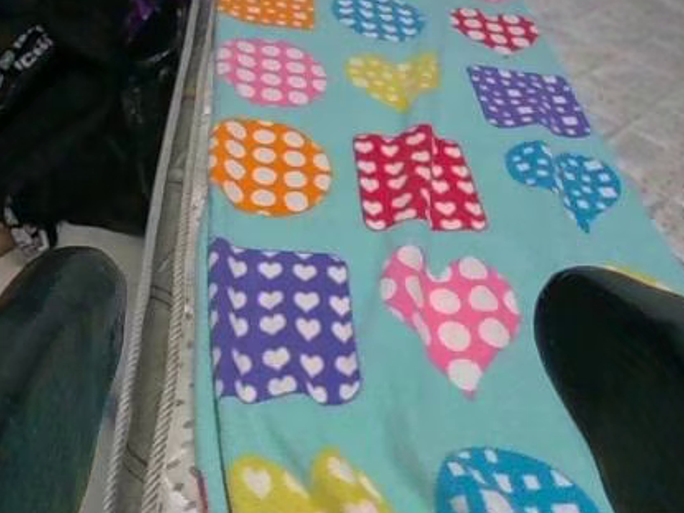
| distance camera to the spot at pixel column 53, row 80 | 102 cm. |
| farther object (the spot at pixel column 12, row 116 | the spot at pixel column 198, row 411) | The spot at pixel column 12, row 116. |
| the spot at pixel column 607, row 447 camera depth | 9 cm. |
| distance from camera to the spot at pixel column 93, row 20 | 99 cm. |
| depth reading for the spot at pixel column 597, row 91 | 89 cm. |
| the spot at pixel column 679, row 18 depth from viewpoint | 115 cm. |
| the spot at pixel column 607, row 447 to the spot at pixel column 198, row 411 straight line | 38 cm. |
